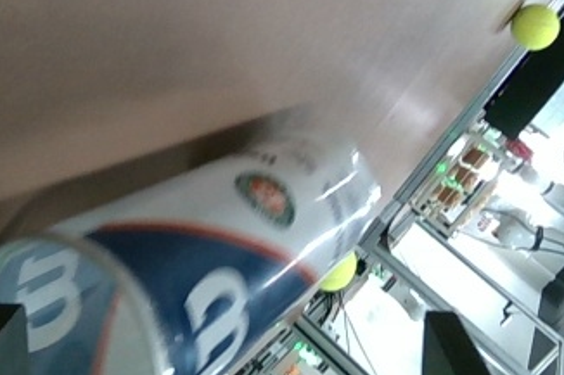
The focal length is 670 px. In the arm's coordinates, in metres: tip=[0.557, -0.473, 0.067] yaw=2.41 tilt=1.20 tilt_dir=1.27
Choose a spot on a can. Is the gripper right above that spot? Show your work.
Can: at (153, 289)
Spot straight below the gripper: (34, 158)
Offset right in the picture ≈ -0.003 m
Offset up in the picture ≈ -0.021 m
Picture right, in the arm's axes = (cos(yaw), sin(yaw)) = (cos(2.41), sin(2.41)) = (-0.744, 0.668)
Picture up, in the arm's axes = (-sin(yaw), cos(yaw)) = (-0.668, -0.744)
Move = offset right * picture right + offset up * picture up = -0.003 * (-0.744, 0.668) + (-0.021) * (-0.668, -0.744) = (0.016, 0.014) m
Target = tip + move = (0.557, -0.473) + (0.016, 0.014) = (0.573, -0.459) m
Distance to move = sqrt(0.016^2 + 0.014^2) = 0.021 m
Lined up (within 0.02 m)? 0.021 >= 0.02, so no
